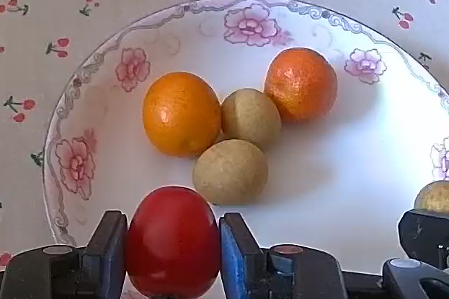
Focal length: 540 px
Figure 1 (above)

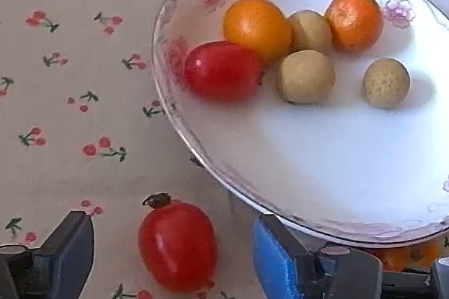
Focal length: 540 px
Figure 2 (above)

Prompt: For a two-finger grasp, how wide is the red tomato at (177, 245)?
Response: 3.2 cm

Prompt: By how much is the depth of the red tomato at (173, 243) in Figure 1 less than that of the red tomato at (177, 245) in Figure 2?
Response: 5.9 cm

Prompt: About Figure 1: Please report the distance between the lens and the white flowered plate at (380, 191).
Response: 22.9 cm

